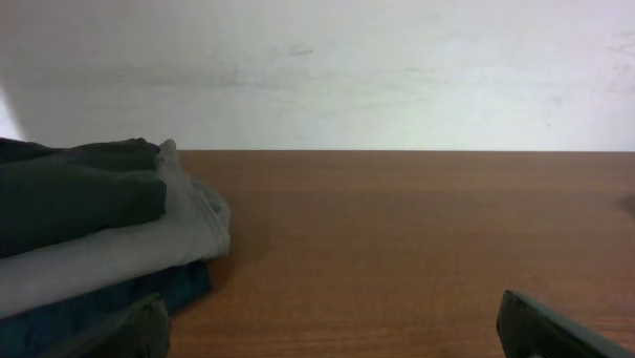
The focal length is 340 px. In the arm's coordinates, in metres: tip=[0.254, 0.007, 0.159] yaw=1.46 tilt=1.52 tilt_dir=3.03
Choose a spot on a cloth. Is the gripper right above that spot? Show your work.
Cloth: at (78, 190)
Spot straight below the gripper: below the image
Error right in the image ≈ -0.207 m
Error up in the image ≈ 0.170 m
Image right, in the arm's axes = (cos(yaw), sin(yaw)) = (cos(1.46), sin(1.46)) = (0.111, 0.994)
Image up, in the arm's axes = (-sin(yaw), cos(yaw)) = (-0.994, 0.111)
Move = error right · image right + error up · image up = -0.207 · (0.111, 0.994) + 0.170 · (-0.994, 0.111) = (-0.192, -0.187) m
Goal = tip + move = (0.254, 0.007) + (-0.192, -0.187) = (0.062, -0.180) m
Distance to move = √((-0.192)² + (-0.187)²) = 0.268 m
Lined up (within 0.02 m)? 0.268 ≥ 0.02, so no
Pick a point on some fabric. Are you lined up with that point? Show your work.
Fabric: at (34, 330)
Spot straight below the gripper: below the image
Error right in the image ≈ -0.218 m
Error up in the image ≈ 0.098 m
Image right, in the arm's axes = (cos(yaw), sin(yaw)) = (cos(1.46), sin(1.46)) = (0.111, 0.994)
Image up, in the arm's axes = (-sin(yaw), cos(yaw)) = (-0.994, 0.111)
Move = error right · image right + error up · image up = -0.218 · (0.111, 0.994) + 0.098 · (-0.994, 0.111) = (-0.122, -0.206) m
Goal = tip + move = (0.254, 0.007) + (-0.122, -0.206) = (0.132, -0.199) m
Distance to move = √((-0.122)² + (-0.206)²) = 0.239 m
Lined up (within 0.02 m)? 0.239 ≥ 0.02, so no
